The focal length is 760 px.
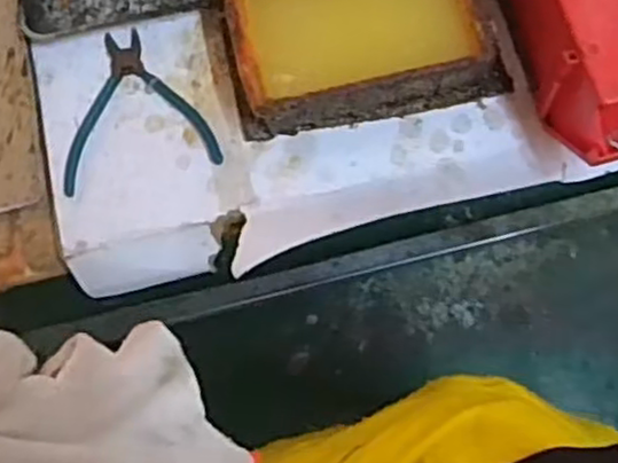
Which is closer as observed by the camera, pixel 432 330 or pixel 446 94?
pixel 446 94

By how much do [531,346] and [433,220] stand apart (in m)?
0.30

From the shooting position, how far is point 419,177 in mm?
628

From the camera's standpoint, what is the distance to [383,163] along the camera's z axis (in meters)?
0.64

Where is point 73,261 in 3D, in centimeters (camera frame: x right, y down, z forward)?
(-18.3, 2.0, 65.3)

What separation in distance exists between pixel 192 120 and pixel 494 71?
0.27 meters

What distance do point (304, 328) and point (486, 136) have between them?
0.87 m

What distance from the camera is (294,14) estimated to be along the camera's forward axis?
62.9 centimetres

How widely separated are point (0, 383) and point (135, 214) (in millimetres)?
337

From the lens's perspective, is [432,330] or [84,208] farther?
[432,330]

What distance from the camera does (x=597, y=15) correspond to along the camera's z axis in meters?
0.53

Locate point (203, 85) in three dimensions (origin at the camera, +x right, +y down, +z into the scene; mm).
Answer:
(-88, -130, 671)

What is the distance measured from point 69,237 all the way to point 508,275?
997 millimetres

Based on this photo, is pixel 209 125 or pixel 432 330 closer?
pixel 209 125

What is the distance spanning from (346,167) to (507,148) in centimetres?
13.8

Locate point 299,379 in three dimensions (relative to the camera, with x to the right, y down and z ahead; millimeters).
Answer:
(-5, 264, 1448)

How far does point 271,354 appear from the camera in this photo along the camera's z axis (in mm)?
1437

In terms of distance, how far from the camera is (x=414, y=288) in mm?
1457

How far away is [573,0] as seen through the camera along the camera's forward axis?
535 mm

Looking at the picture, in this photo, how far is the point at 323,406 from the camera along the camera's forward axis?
4.766 feet

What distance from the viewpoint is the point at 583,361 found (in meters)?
1.44
